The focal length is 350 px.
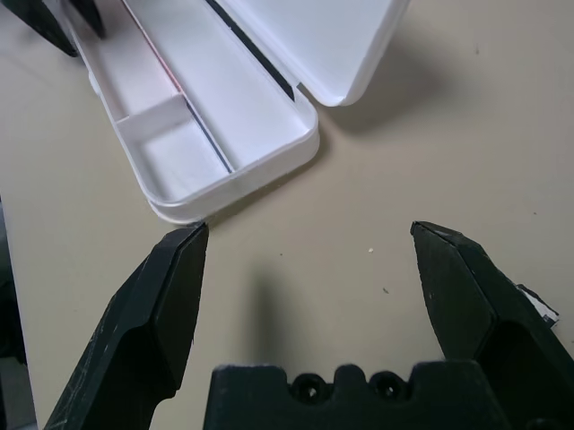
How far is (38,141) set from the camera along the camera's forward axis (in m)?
0.205

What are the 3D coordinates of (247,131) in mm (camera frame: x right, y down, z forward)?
(-17, -43, 180)

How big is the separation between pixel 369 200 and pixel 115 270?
0.386 ft

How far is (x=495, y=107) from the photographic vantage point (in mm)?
162

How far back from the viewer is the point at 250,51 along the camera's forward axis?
0.197 metres

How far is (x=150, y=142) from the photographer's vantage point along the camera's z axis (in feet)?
0.616

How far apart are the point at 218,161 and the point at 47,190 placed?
96 mm

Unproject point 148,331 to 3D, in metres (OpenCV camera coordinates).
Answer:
(-0.028, 0.025, 0.074)

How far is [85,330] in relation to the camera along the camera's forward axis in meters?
0.148

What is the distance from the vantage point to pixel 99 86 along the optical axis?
197mm

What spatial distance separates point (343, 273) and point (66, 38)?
0.229m

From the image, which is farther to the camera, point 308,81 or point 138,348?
point 308,81

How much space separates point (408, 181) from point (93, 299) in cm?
14.8

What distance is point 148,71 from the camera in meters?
0.211

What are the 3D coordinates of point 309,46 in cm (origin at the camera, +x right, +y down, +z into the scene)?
(1.4, -8.0, 16.6)

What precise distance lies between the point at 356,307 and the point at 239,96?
0.126m

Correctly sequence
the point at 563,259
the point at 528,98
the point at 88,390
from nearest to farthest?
the point at 88,390, the point at 563,259, the point at 528,98

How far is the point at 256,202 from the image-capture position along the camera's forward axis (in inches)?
6.38

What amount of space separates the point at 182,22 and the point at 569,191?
0.229 metres

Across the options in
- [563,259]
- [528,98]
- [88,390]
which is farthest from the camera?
[528,98]

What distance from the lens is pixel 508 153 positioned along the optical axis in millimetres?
151

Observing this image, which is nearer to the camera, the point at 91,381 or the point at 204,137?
the point at 91,381

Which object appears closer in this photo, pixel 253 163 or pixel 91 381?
pixel 91 381
